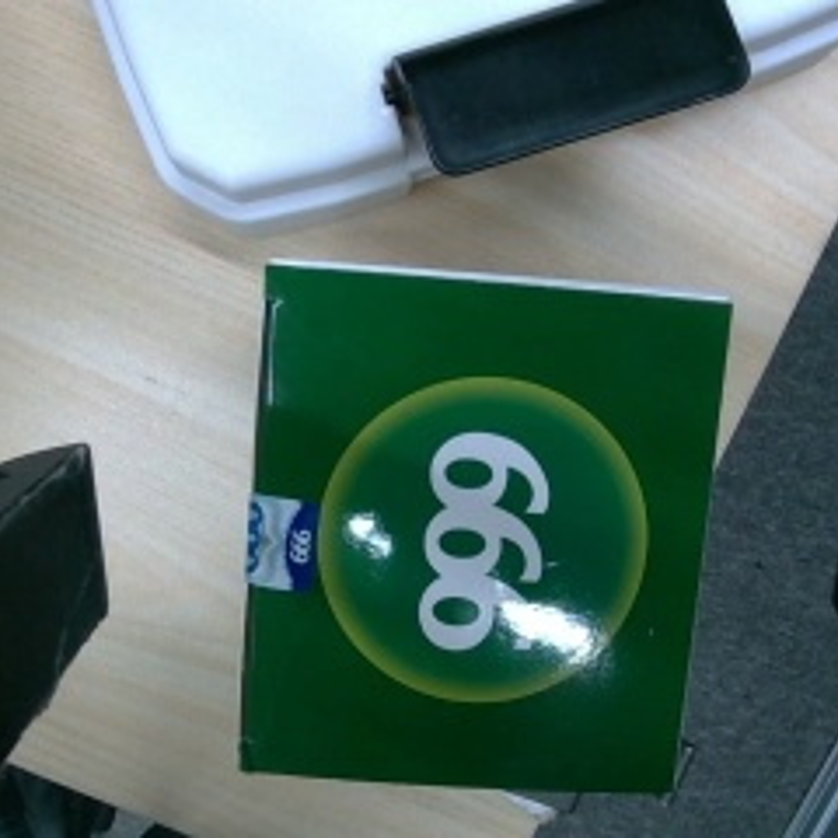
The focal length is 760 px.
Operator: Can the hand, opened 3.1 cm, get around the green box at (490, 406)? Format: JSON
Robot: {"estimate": false}
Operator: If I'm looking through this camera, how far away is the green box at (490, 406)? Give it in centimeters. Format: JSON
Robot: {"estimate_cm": 12.1}
